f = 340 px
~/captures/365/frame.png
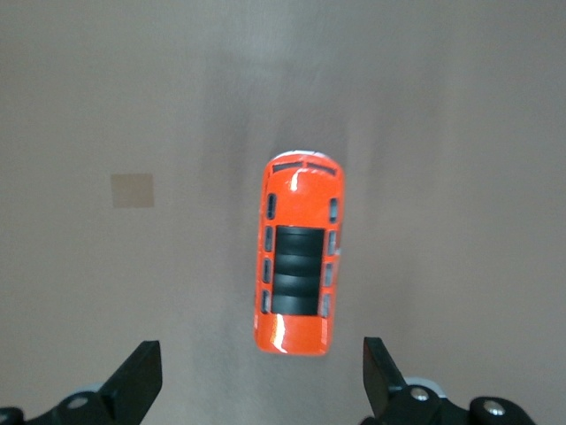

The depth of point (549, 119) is 0.231m.
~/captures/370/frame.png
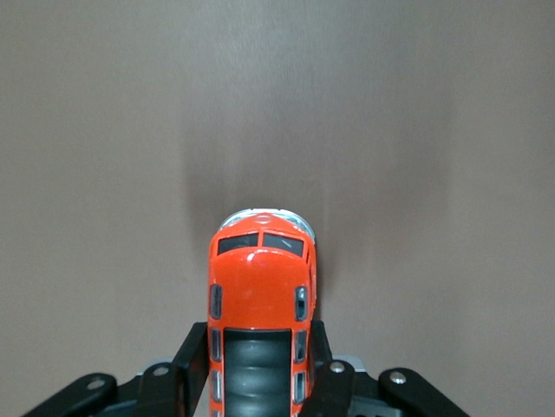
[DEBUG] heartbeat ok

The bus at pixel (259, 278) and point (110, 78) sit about 0.133m from each other.
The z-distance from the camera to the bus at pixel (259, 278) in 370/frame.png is 0.135m.
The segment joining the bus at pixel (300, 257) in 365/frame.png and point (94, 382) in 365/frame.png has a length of 0.192m.
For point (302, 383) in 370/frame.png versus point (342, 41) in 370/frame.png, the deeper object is point (342, 41) in 370/frame.png.
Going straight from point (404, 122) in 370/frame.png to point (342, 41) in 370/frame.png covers 0.052m.
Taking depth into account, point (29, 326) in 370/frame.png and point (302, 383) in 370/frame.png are 0.163m apart.
